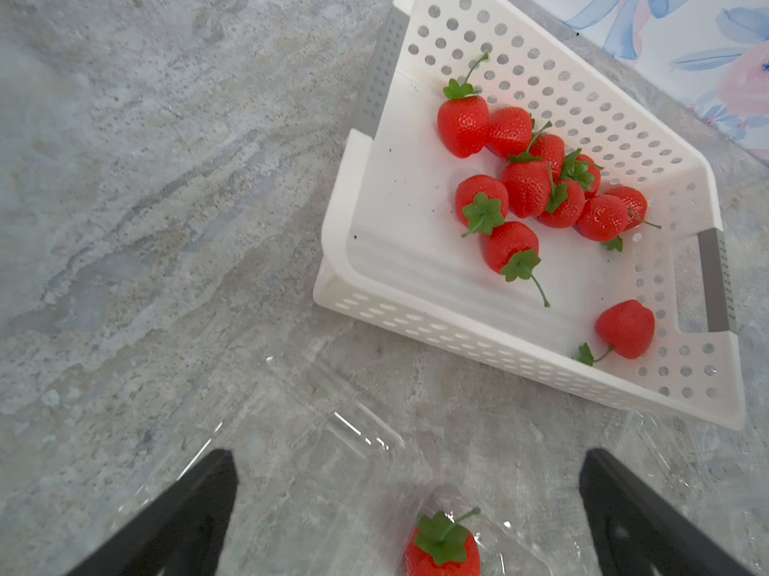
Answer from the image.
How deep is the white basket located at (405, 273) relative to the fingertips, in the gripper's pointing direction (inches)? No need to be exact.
That'd be 6 in.
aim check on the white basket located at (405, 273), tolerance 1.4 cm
no
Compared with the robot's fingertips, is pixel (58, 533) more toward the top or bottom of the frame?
Pixel (58, 533) is closer to the bottom edge than the robot's fingertips.
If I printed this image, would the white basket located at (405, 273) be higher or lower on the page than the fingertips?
The white basket located at (405, 273) is higher in the image.
